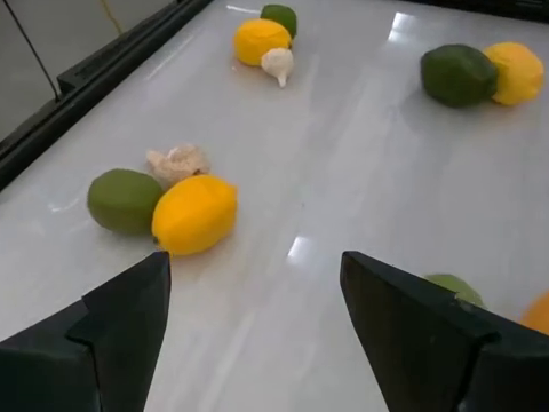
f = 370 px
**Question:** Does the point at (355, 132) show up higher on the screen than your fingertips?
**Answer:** Yes.

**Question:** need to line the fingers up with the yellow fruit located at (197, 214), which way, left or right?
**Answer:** Left.

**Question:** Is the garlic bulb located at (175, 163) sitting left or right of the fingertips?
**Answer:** Left.

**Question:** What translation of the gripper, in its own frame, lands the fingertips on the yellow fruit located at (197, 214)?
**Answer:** Left by 0.027 m, down by 0.035 m and forward by 0.142 m.

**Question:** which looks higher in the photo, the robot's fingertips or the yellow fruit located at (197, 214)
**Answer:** The yellow fruit located at (197, 214).

